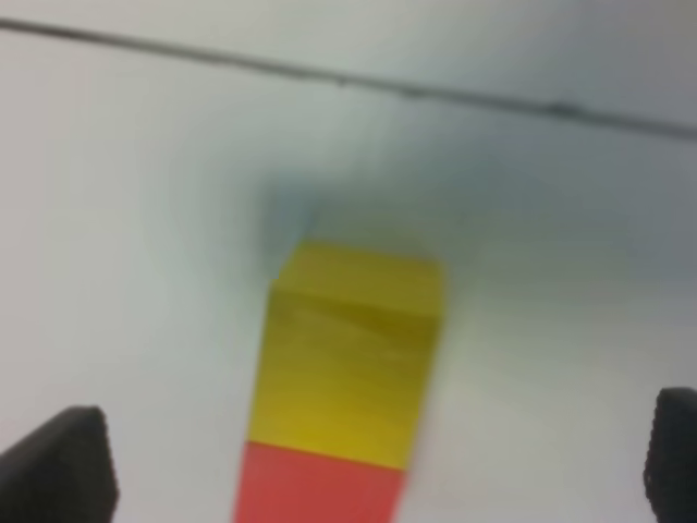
The physical width of the yellow block seen at 354,316 comes out to 0.04 m.
From where the picture was taken, the yellow block seen at 354,316 is about 0.15 m away.
distance from the yellow block seen at 354,316 to the red block seen at 286,485 is roughly 0.05 m
The longest measurement of the yellow block seen at 354,316 is around 0.05 m.
